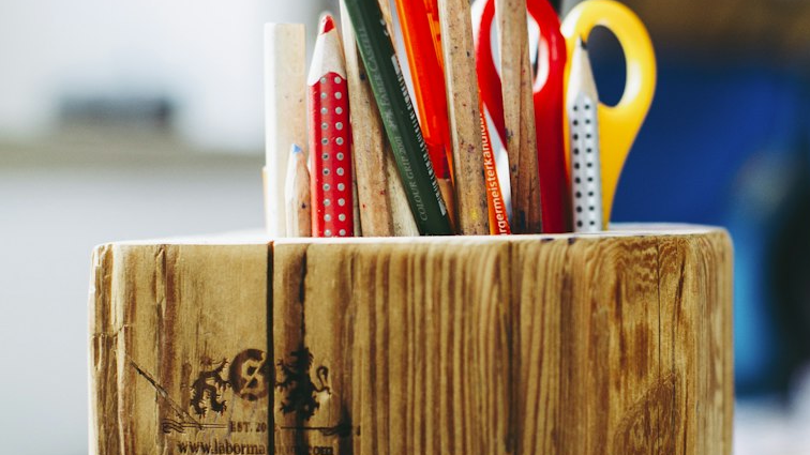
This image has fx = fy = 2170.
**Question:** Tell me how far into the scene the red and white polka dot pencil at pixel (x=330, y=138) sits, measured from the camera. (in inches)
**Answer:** In camera coordinates, the red and white polka dot pencil at pixel (x=330, y=138) has a depth of 15.4 in.

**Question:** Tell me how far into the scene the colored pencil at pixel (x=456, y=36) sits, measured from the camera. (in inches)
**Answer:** In camera coordinates, the colored pencil at pixel (x=456, y=36) has a depth of 15.4 in.

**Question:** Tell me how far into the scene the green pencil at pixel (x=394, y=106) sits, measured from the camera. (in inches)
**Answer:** In camera coordinates, the green pencil at pixel (x=394, y=106) has a depth of 15.1 in.

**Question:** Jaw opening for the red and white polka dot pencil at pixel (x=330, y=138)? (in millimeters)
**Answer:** The red and white polka dot pencil at pixel (x=330, y=138) is approximately 7 mm in width.

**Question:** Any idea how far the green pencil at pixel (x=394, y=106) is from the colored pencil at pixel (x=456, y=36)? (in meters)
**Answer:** The vector from the green pencil at pixel (x=394, y=106) to the colored pencil at pixel (x=456, y=36) has a length of 0.018 m.

